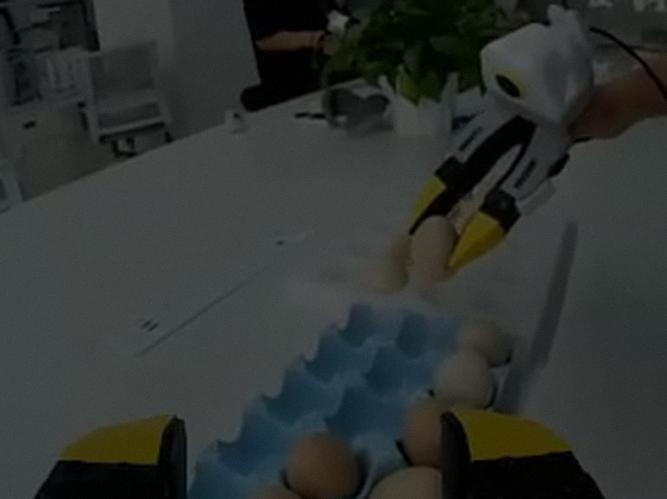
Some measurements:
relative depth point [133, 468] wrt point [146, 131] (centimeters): -254.6
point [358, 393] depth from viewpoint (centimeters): 31.0
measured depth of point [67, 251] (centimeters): 61.3
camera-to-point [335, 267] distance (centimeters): 46.7
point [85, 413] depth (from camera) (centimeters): 34.0
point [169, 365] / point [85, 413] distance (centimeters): 8.8
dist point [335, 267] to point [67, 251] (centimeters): 40.6
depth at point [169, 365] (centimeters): 39.8
